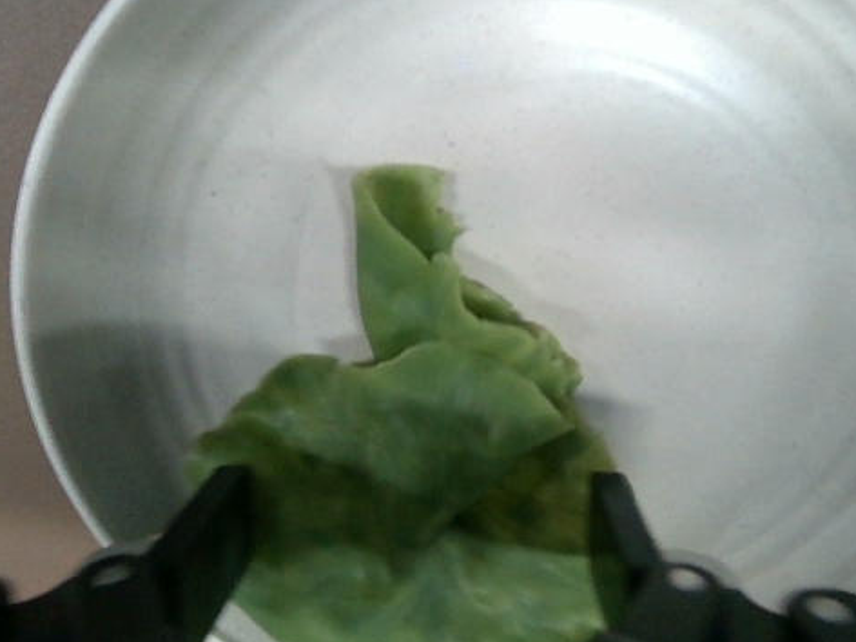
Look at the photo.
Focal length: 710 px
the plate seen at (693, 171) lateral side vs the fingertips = Right.
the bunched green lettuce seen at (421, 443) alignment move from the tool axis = Right 0.2 cm, up 2.7 cm.
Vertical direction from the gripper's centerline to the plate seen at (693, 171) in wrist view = Up.
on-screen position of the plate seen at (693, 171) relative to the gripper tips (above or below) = Above.
